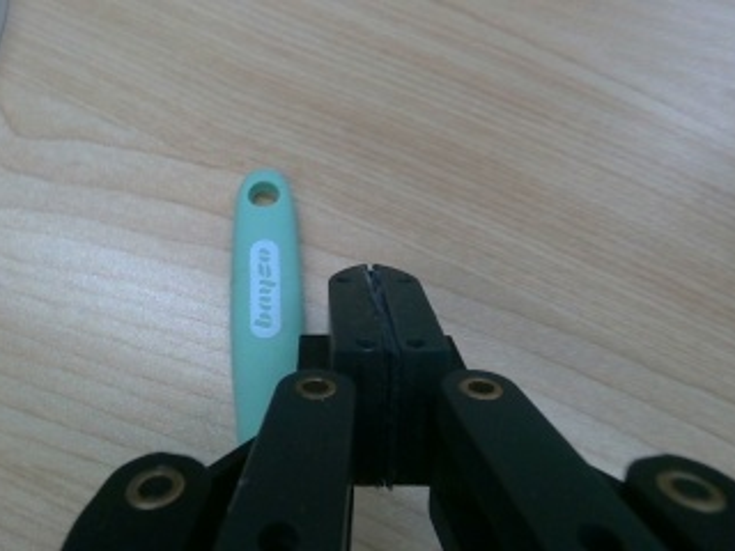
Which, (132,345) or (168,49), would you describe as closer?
(132,345)

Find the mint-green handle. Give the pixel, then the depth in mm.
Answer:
[265,299], 115 mm

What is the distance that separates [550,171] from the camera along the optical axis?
0.15 meters

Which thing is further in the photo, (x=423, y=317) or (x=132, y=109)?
(x=132, y=109)

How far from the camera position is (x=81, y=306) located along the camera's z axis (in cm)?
11.7

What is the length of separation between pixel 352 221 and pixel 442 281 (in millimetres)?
28

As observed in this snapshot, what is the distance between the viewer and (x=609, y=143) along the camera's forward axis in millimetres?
152

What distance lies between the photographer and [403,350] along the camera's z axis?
7.8cm

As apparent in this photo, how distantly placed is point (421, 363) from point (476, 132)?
0.303 ft

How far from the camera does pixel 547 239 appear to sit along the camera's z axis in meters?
0.14

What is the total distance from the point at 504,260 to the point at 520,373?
1.16 inches

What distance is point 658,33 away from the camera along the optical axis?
6.69 inches

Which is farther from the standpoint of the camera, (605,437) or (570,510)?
(605,437)

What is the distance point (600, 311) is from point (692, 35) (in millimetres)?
106

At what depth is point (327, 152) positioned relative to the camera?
0.460ft

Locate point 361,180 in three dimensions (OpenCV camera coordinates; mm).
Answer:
(-2, -26, 139)

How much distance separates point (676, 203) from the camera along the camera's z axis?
147mm

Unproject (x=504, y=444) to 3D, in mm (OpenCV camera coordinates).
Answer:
(16, 20, 62)
